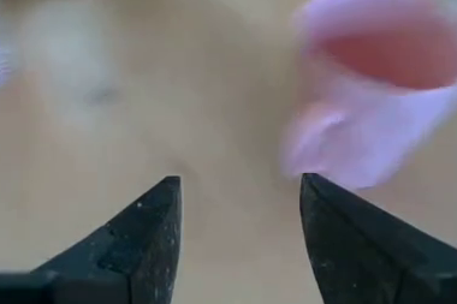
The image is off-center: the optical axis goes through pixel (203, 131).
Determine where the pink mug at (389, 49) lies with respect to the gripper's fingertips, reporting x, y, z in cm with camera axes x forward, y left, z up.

(12.5, -10.1, 6.7)

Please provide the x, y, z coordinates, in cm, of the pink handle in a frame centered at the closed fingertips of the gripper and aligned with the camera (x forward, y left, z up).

(9.8, -5.1, 2.6)

